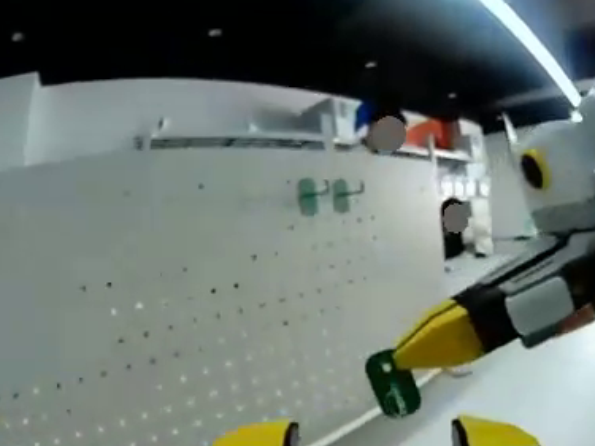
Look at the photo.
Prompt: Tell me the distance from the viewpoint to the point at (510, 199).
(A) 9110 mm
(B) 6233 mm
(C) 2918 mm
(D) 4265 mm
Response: D

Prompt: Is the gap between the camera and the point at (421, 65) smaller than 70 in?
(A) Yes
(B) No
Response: B

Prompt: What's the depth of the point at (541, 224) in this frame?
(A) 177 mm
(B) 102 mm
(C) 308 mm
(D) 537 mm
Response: A

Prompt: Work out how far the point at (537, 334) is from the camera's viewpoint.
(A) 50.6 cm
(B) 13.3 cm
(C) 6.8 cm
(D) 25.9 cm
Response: B

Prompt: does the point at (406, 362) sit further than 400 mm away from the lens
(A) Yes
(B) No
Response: B

